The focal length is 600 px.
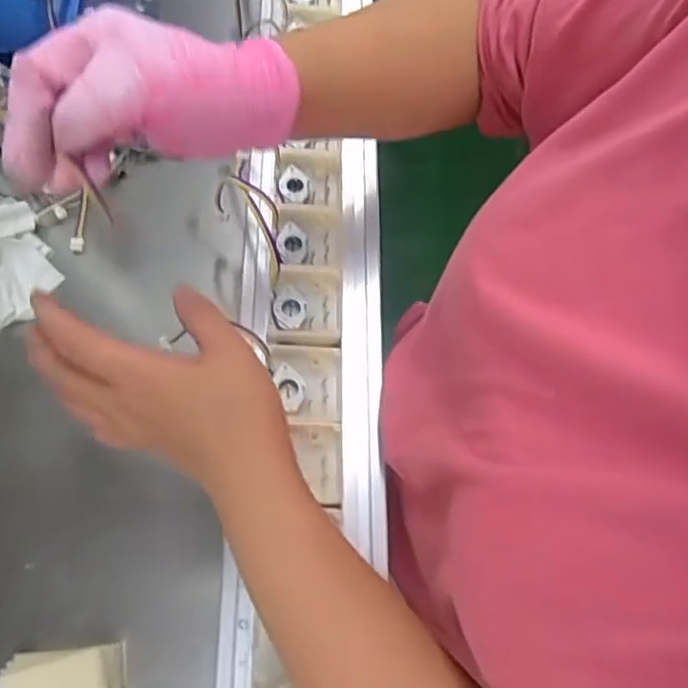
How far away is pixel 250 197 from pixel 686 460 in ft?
1.05

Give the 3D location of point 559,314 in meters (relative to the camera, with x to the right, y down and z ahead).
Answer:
(0.088, -0.013, 0.251)

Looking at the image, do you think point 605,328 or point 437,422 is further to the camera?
point 437,422

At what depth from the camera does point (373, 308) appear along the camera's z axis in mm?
556

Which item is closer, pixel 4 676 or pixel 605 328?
pixel 605 328

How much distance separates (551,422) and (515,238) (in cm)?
8.6

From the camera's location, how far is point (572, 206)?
0.830ft

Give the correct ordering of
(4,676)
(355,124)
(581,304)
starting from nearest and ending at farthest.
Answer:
(581,304), (355,124), (4,676)

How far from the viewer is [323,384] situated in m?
0.40

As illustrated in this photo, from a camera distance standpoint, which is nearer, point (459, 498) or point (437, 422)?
point (459, 498)

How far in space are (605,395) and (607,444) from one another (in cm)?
1.8

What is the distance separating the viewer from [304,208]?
1.444 feet

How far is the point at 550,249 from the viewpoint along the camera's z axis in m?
0.26

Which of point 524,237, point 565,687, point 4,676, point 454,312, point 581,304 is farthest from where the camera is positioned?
point 4,676

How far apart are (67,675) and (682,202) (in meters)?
0.47

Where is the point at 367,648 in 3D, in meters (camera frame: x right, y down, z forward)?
(0.009, 0.132, 0.273)

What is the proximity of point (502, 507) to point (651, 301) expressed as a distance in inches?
3.79

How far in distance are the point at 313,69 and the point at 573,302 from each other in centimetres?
18.4

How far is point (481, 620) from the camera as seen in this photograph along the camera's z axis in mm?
260

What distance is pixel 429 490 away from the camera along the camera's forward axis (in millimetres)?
324

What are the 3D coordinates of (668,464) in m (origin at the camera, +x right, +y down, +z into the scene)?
(0.103, 0.038, 0.202)

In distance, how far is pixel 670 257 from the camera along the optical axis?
0.22 metres

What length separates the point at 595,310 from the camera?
0.785ft
